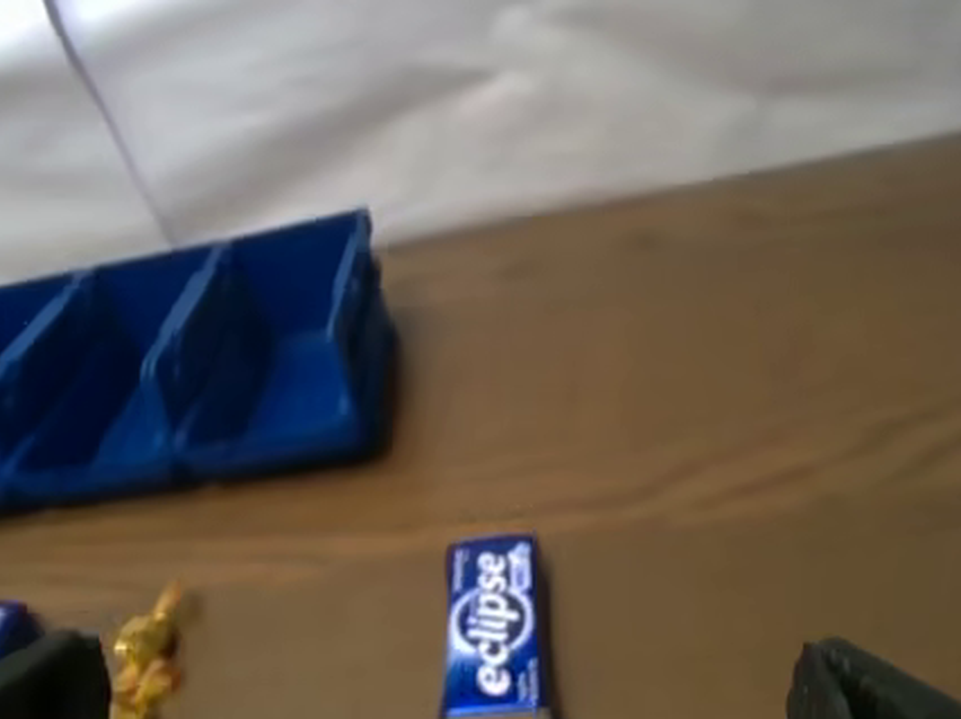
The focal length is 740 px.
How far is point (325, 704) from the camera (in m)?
0.28
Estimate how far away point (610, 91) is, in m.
0.52
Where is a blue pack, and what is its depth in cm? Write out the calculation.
Location: (497, 708)
Edge pixels: (447, 644), (545, 634)
Apparent span = √((545 - 447)² + (644 - 634)²) = 99 px
Real span ≈ 3.6 cm
Depth = focal length × real span / apparent span = 740 × 3.6 / 99 = 26.9 cm
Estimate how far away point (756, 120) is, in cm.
53.2
